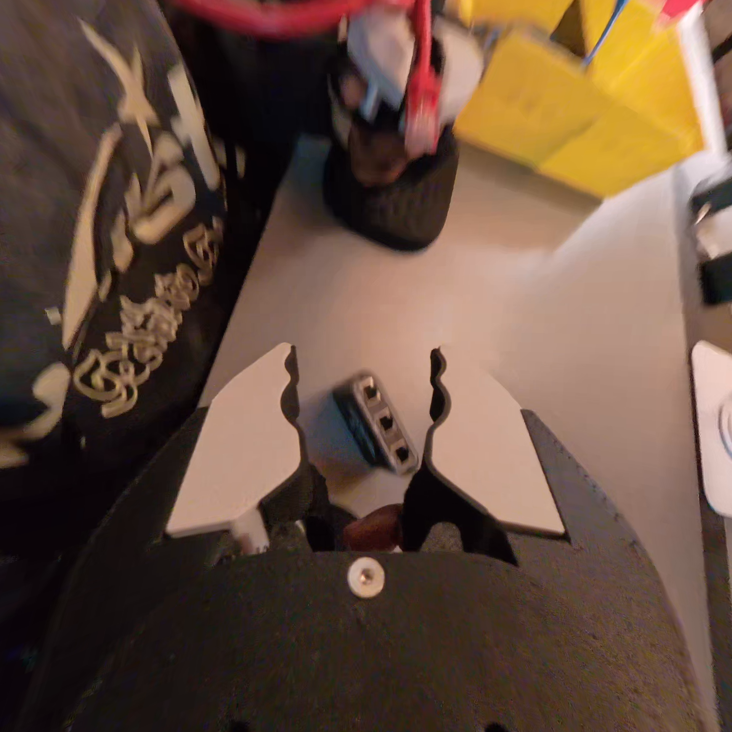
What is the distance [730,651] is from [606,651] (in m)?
0.556

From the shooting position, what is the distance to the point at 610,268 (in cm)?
40.9

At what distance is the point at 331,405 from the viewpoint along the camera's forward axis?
9.72 inches

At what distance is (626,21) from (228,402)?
0.657 meters

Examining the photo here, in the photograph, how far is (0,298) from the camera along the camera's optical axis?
129 mm

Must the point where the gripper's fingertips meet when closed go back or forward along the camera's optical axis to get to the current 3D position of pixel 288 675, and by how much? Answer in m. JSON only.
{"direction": "back", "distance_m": 0.104}

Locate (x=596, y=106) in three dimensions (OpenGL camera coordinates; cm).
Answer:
(23.0, 25.9, -30.6)

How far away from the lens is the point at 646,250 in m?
0.448

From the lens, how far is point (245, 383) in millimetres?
100

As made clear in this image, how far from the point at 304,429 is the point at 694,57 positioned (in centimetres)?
117.1

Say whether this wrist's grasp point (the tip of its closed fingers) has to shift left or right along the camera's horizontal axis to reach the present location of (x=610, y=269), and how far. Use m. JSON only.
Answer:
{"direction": "right", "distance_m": 0.326}

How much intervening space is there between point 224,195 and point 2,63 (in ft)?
0.463

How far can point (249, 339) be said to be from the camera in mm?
235

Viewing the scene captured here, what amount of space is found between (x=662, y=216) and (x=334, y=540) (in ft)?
2.169

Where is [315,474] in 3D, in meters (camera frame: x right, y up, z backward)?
(-0.038, -0.081, -0.229)

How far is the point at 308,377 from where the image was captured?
244 millimetres

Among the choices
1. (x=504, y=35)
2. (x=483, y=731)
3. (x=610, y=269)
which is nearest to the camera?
(x=483, y=731)

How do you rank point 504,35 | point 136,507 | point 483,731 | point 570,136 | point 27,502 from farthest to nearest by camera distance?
point 570,136
point 504,35
point 27,502
point 136,507
point 483,731

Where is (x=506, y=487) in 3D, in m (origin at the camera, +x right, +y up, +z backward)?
(0.032, -0.027, -0.069)

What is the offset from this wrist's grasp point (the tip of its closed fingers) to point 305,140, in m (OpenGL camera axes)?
(-0.057, 0.206, -0.147)

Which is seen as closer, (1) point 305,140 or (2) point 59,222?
(2) point 59,222

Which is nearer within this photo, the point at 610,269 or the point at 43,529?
the point at 43,529

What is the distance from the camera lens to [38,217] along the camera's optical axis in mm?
138

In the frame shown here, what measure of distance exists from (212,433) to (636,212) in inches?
25.07

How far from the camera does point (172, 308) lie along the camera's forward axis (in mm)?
222

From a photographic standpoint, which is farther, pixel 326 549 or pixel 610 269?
pixel 610 269

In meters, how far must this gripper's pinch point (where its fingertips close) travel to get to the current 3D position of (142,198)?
0.177
